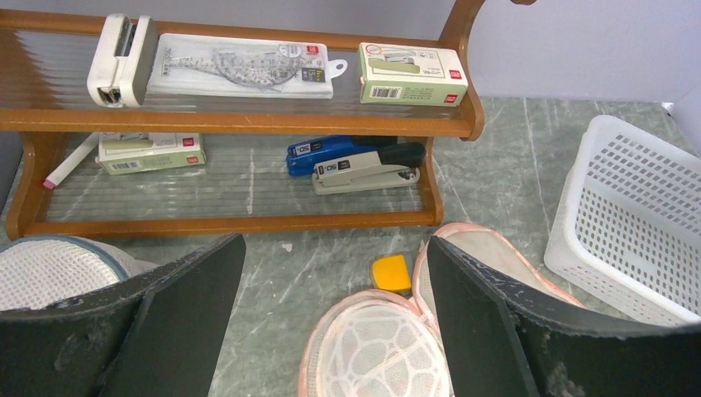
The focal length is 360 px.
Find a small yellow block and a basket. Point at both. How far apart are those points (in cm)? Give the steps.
Small yellow block: pixel (390, 272), depth ≈ 43.1 cm
Basket: pixel (624, 243), depth ≈ 53.3 cm
Difference in the image plane ≈ 36.7 cm
Depth difference = 53.3 − 43.1 = 10.2 cm
Total distance = √(difference in the image plane² + depth difference²) = √(36.7² + 10.2²) = 38.1 cm
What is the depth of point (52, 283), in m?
0.262
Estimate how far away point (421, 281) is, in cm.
42.7
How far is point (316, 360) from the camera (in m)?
0.355
